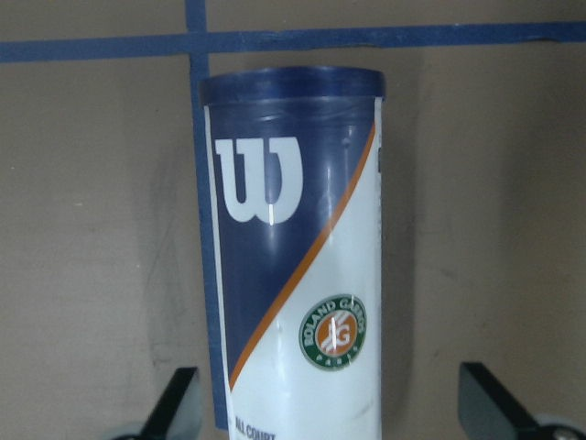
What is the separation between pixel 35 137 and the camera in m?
0.22

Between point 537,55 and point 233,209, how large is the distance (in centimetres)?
17.5

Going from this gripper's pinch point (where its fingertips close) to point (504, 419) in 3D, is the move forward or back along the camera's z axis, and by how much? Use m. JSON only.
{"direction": "back", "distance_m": 0.047}

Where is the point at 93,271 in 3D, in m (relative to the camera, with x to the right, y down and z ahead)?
(-0.109, 0.027, 0.232)

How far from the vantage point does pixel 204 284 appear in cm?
23.4

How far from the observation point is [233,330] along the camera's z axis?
17.3 cm

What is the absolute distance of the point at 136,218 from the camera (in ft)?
0.74

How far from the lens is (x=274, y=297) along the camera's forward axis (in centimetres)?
16.0

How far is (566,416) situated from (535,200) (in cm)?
13.4

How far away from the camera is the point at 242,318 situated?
0.551 feet

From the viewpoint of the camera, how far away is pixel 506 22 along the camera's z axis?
0.693 feet

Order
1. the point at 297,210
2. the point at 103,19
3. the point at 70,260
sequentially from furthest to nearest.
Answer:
the point at 70,260
the point at 103,19
the point at 297,210

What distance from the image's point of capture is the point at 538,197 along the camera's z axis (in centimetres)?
22.8

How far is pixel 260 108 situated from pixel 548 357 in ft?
0.72

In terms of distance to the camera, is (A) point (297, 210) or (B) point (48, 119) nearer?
(A) point (297, 210)

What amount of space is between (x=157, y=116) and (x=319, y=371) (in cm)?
14.7

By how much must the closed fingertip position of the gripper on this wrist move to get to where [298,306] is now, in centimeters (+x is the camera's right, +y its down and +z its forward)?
(-1.1, -2.6, -0.1)

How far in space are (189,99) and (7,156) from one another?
100mm

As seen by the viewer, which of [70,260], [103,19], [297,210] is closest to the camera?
[297,210]

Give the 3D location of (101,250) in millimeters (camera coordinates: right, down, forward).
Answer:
(-104, 16, 230)

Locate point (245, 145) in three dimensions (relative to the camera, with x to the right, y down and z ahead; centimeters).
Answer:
(-1.7, -2.7, 15.2)

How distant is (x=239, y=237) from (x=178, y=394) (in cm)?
5.9

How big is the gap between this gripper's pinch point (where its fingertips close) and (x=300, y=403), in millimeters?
18

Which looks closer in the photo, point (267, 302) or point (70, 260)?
point (267, 302)

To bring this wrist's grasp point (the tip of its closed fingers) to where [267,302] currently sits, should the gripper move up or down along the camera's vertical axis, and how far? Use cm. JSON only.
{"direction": "up", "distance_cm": 2.7}

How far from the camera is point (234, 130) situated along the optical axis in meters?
0.15
